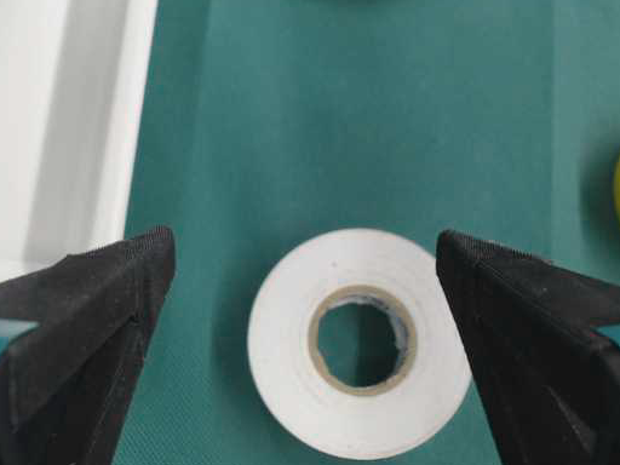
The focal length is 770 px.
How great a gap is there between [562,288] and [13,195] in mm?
216

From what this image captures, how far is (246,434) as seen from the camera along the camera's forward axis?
266 mm

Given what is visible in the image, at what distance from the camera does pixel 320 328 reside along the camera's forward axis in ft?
0.905

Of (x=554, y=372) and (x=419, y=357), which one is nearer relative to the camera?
(x=554, y=372)

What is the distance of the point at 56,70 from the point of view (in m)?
0.289

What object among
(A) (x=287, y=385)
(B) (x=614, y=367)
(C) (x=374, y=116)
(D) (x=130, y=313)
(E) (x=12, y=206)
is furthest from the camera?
(C) (x=374, y=116)

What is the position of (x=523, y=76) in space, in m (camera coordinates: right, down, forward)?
(0.085, -0.062, 0.308)

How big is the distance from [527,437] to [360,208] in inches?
6.65

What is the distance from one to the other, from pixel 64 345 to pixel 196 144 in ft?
0.614

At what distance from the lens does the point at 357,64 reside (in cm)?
30.3

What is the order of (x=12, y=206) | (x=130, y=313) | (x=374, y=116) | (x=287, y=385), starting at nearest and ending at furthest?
(x=130, y=313)
(x=287, y=385)
(x=12, y=206)
(x=374, y=116)

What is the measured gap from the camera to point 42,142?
0.282 metres

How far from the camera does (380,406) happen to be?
9.97 inches

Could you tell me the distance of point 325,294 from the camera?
261 mm

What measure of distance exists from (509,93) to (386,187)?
0.064 metres

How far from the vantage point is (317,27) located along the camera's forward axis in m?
0.306

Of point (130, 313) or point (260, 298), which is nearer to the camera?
point (130, 313)

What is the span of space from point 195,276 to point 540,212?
0.433 feet

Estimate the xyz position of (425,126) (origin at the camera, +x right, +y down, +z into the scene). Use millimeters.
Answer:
(45, -41, 299)

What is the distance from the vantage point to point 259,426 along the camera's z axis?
0.267 meters

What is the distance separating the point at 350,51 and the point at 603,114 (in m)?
0.103

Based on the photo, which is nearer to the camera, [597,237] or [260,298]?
[260,298]

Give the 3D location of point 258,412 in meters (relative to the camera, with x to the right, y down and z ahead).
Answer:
(-0.018, 0.062, 0.268)
